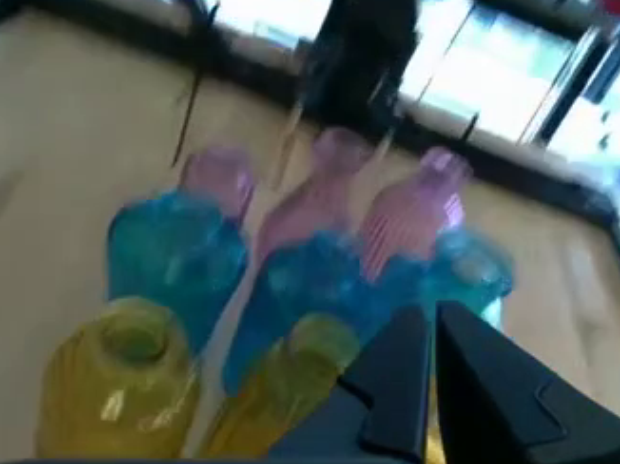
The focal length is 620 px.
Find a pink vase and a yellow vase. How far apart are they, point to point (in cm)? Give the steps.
Pink vase: pixel (310, 212), depth ≈ 39.2 cm
Yellow vase: pixel (120, 381), depth ≈ 22.7 cm
Offset in the image plane ≈ 8.5 cm
Depth offset = 39.2 - 22.7 = 16.5 cm
Straight-line distance = √(offset in the image plane² + depth offset²) = √(8.5² + 16.5²) = 18.6 cm
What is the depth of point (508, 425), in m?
0.06
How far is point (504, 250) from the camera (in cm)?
66.5
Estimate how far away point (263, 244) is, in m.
0.41
